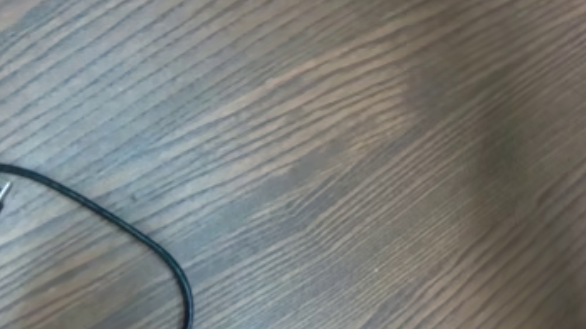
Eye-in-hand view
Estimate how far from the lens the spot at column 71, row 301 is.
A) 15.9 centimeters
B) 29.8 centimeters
B

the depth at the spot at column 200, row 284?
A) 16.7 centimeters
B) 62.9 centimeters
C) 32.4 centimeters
C

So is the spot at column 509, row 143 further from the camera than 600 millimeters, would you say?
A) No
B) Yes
A

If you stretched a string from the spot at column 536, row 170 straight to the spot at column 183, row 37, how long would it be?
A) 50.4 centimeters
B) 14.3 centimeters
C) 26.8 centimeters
C

